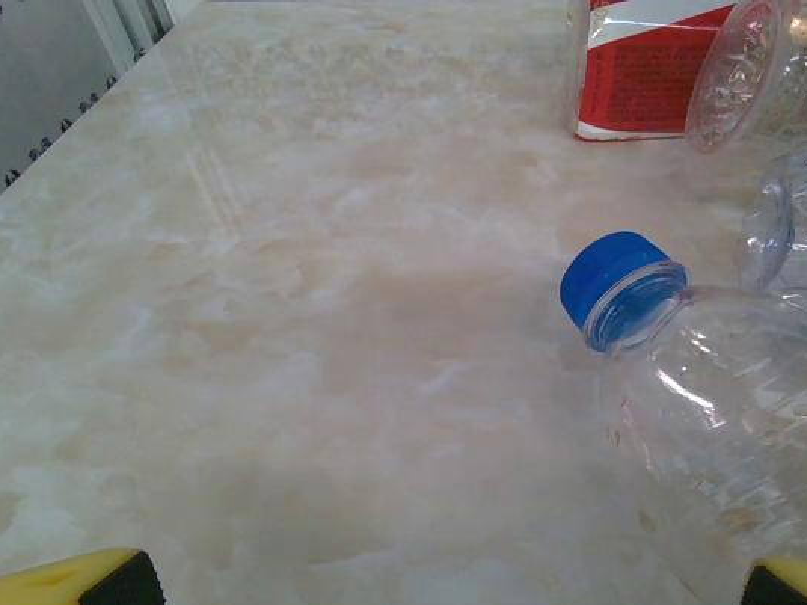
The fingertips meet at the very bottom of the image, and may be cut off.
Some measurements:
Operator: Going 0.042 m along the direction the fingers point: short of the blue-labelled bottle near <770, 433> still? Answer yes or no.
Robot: no
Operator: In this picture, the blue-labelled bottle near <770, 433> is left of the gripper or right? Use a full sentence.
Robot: Aligning the TCP with the blue-labelled bottle near <770, 433> requires a shift to the right.
